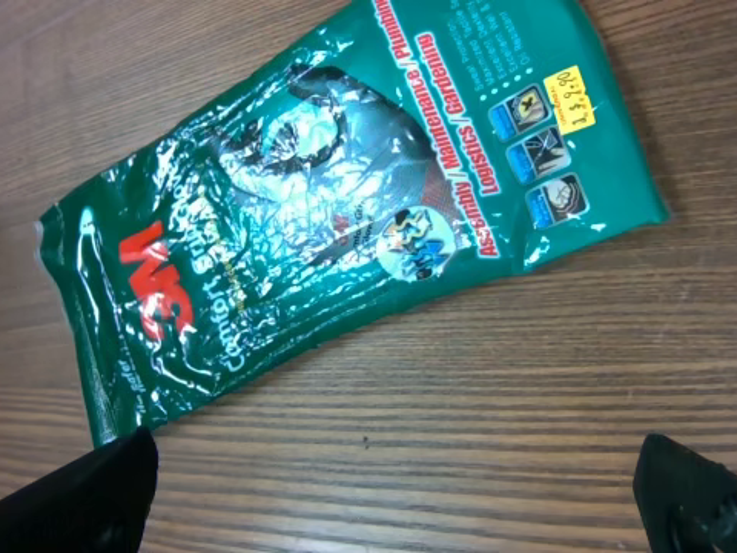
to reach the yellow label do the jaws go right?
Yes.
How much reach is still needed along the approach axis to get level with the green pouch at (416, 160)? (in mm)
Looking down the gripper's axis, the fingertips are behind the green pouch by 122 mm.
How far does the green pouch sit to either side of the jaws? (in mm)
Laterally, the green pouch lies away from the gripper tips by 7 mm to the right.
